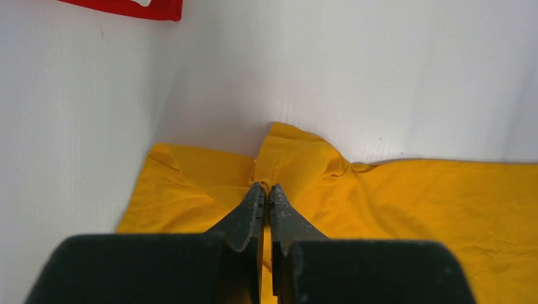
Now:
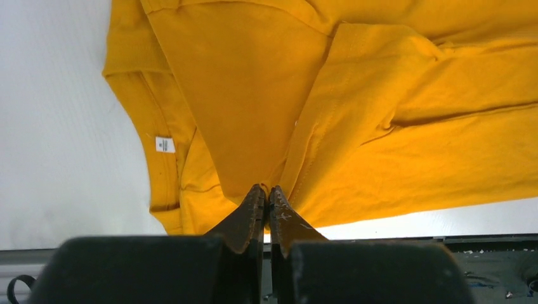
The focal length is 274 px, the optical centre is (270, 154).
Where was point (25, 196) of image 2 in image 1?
out of view
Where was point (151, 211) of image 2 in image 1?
out of view
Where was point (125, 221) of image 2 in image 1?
out of view
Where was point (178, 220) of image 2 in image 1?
out of view
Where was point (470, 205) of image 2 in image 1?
out of view
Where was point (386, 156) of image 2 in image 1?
out of view
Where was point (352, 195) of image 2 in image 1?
out of view
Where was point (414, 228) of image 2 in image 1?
out of view
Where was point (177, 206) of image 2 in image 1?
out of view
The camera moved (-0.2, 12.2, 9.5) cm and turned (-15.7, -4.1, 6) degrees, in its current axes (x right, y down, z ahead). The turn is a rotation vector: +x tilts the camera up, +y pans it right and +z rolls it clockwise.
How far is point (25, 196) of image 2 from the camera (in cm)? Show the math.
In image 1: out of view, so can't triangulate
Estimated depth ≈ 26.3 cm
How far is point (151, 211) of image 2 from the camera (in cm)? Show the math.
In image 1: out of view, so can't triangulate
Estimated depth ≈ 27.4 cm
